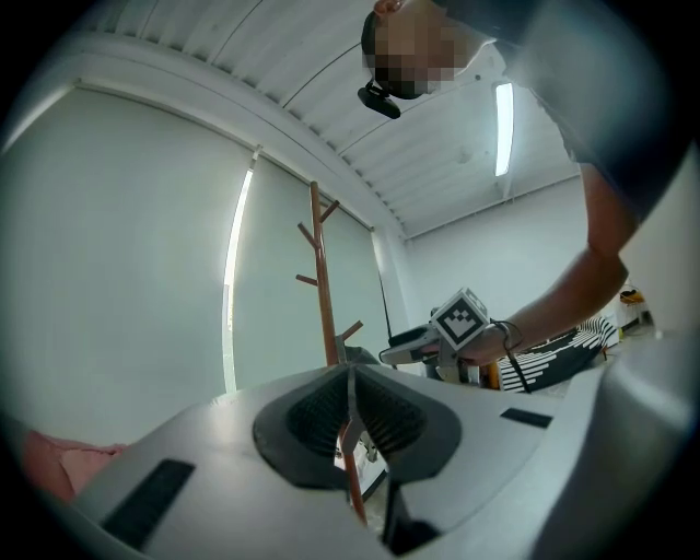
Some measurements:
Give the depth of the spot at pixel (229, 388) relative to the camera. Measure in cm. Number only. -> 57.0
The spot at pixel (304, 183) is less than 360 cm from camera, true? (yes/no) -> Yes
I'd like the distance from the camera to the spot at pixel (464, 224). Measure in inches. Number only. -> 110.4
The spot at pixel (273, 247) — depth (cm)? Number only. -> 104.2
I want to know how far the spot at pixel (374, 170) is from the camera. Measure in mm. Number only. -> 1948
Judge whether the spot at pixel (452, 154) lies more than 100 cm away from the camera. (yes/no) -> Yes
